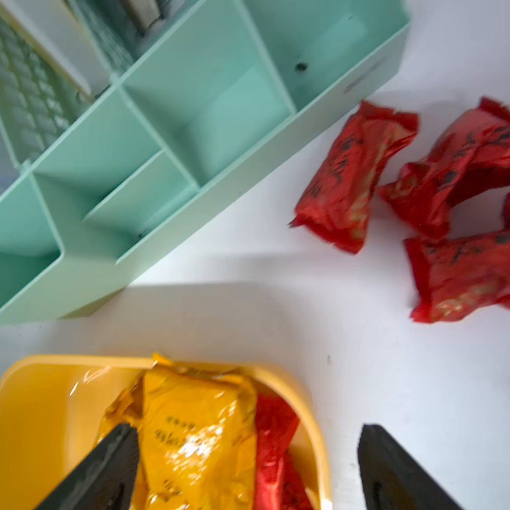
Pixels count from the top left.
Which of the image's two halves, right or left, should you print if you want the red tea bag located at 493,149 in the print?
right
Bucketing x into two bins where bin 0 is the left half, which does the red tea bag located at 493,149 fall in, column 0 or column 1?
column 1
